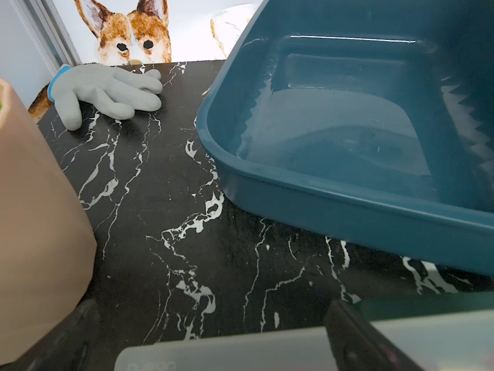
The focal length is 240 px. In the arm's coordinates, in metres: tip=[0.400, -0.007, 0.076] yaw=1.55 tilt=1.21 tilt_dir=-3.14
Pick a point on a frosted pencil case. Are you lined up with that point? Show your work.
Frosted pencil case: pixel (221, 367)
Going straight down, the gripper lands at: (220, 332)
Error right in the picture ≈ 0.000 m
Error up in the picture ≈ -0.013 m
Picture right, in the arm's axes = (cos(yaw), sin(yaw)) = (cos(1.55), sin(1.55)) = (0.021, 1.000)
Picture up, in the arm's axes = (-sin(yaw), cos(yaw)) = (-1.000, 0.021)
Move = error right × picture right + error up × picture up = 0.000 × (0.021, 1.000) + (-0.013) × (-1.000, 0.021) = (0.013, 0.000) m
Goal = tip + move = (0.400, -0.007) + (0.013, 0.000) = (0.413, -0.007) m
Distance to move = √(0.013² + 0.000²) = 0.013 m
Lined up (within 0.02 m)? 0.013 < 0.02, so yes
